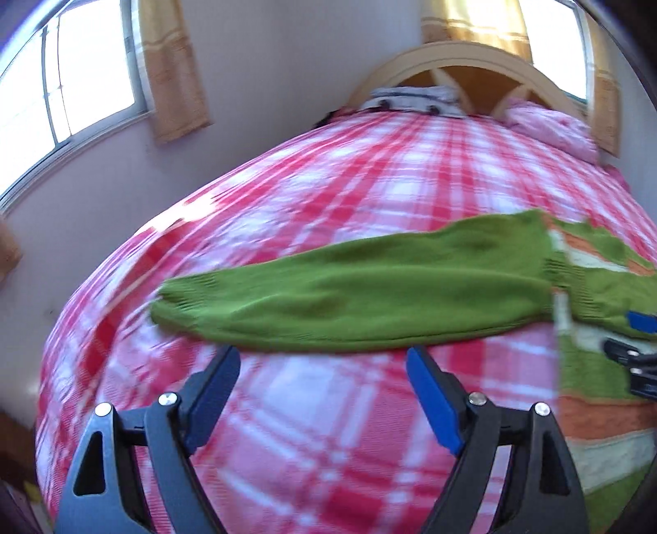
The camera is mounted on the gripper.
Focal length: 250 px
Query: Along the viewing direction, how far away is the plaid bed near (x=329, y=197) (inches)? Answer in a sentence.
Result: Judging by eye, the plaid bed near (x=329, y=197) is 13.8 inches from the camera.
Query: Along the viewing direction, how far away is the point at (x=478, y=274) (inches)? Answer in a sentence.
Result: Judging by eye, the point at (x=478, y=274) is 7.4 inches from the camera.
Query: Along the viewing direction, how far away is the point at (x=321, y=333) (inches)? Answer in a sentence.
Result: Judging by eye, the point at (x=321, y=333) is 6.9 inches from the camera.
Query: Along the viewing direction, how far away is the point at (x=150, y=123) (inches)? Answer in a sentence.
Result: Judging by eye, the point at (x=150, y=123) is 33.7 inches from the camera.
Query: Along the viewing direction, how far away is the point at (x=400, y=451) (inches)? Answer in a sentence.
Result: Judging by eye, the point at (x=400, y=451) is 4.4 inches from the camera.
